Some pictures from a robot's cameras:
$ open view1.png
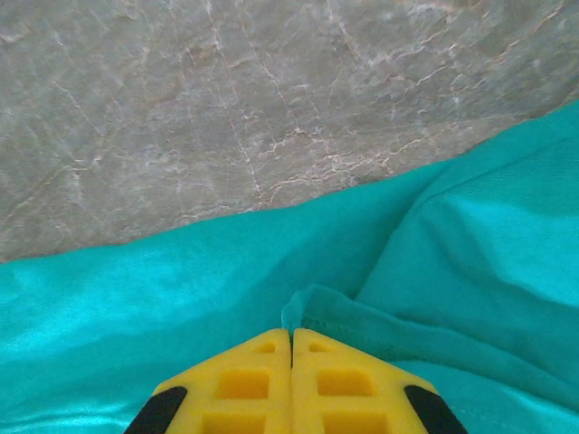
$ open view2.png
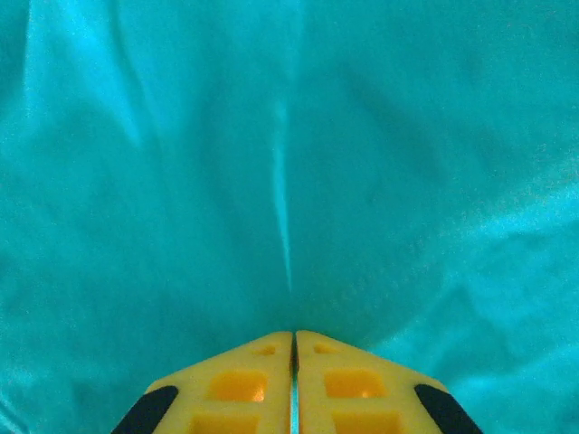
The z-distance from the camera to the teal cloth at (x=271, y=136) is 0.088 m.
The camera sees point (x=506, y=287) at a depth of 0.096 m.
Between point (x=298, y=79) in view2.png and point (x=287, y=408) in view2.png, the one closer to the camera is point (x=287, y=408) in view2.png.
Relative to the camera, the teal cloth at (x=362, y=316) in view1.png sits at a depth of 0.118 m.
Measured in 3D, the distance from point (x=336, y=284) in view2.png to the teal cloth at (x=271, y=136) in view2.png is 0.043 m.
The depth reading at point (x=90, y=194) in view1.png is 0.151 m.
